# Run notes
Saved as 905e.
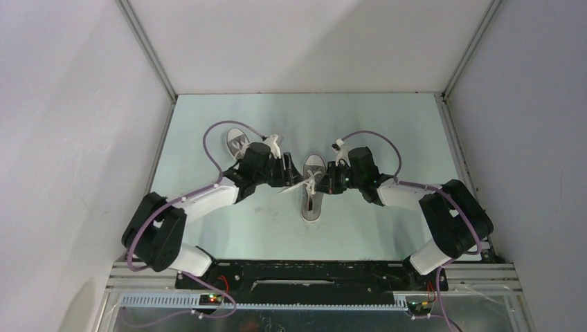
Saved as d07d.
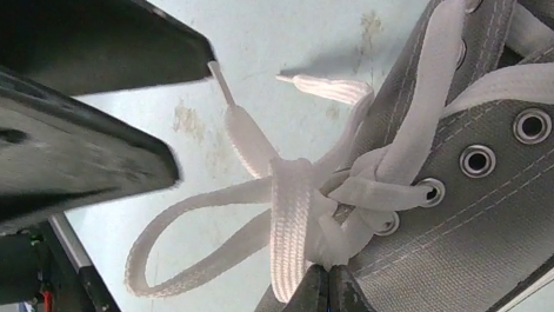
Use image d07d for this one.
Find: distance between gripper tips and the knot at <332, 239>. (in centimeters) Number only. 1.1
